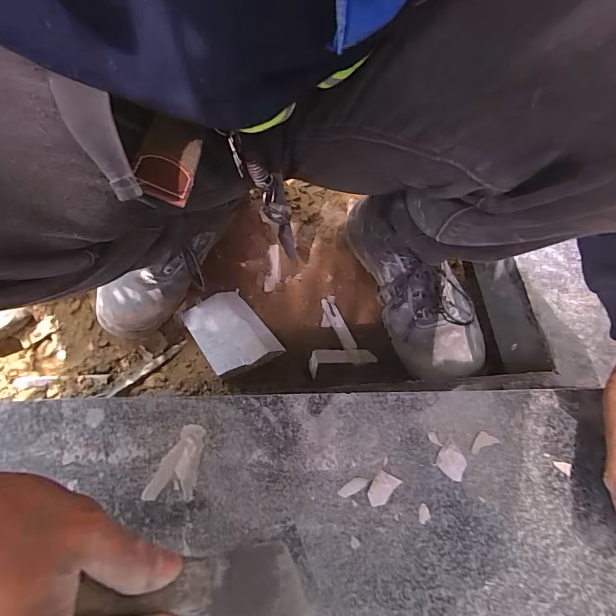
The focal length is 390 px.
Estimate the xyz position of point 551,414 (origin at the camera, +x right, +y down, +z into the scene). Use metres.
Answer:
(0.187, 0.082, 0.297)

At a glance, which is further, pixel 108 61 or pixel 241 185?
pixel 241 185

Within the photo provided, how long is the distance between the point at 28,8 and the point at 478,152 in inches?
7.42

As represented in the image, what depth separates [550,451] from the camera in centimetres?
28.6

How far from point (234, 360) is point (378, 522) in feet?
0.881

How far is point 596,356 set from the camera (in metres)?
0.359

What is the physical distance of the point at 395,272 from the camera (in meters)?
0.472

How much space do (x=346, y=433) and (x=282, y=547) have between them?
8.7 cm

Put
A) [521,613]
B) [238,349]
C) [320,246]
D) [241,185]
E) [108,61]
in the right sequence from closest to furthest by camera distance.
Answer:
[108,61]
[521,613]
[241,185]
[238,349]
[320,246]

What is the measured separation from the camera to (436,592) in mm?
251

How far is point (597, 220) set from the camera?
0.164m

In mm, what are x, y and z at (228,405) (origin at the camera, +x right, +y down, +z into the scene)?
(-62, 77, 303)

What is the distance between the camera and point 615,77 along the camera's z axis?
113 millimetres

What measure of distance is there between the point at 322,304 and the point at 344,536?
32.0cm

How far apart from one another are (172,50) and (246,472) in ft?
0.850

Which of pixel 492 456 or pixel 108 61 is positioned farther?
pixel 492 456

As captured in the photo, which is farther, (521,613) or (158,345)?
(158,345)

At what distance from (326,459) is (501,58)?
0.837ft

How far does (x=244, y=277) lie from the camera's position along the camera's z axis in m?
0.593

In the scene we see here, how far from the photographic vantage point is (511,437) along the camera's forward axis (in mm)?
291

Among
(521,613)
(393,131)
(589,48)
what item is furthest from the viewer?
(521,613)

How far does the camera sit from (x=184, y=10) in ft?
0.524

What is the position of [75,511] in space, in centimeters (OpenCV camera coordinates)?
(-10.1, 8.9, 16.8)
